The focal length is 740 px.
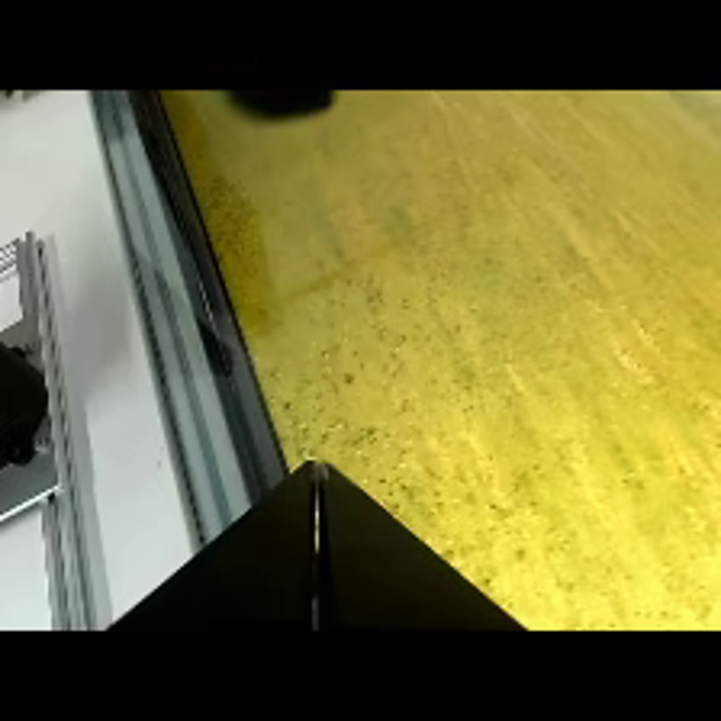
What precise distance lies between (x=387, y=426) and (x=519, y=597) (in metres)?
0.14

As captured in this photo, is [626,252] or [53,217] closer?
[626,252]

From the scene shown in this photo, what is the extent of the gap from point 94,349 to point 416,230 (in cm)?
28.8

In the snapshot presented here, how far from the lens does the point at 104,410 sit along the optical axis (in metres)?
0.58

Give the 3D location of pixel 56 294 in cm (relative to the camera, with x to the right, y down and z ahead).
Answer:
(-24.2, -10.0, 69.6)

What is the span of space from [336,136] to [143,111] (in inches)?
11.28

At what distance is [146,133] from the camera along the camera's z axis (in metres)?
0.79

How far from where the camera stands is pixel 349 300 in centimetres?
54.0

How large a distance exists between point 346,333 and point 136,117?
45.8 cm

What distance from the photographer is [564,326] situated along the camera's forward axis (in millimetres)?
455

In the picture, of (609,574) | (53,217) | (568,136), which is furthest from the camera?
(53,217)

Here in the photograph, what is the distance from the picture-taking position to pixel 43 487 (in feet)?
1.82

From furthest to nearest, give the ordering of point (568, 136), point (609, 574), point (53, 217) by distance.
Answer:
point (53, 217), point (568, 136), point (609, 574)

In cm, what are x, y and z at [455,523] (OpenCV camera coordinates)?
(8.0, 7.0, 41.7)

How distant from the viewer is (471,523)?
1.356 ft

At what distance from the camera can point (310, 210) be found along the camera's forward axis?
615 millimetres

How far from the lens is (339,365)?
0.51 m

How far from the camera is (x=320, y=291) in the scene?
55.9 centimetres

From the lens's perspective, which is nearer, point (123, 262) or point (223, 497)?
point (223, 497)

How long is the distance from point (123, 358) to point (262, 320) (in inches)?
4.98

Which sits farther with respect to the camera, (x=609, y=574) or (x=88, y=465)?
(x=88, y=465)

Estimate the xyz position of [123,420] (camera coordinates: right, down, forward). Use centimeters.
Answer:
(-14.6, 1.5, 57.1)

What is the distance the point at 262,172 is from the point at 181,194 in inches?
3.46
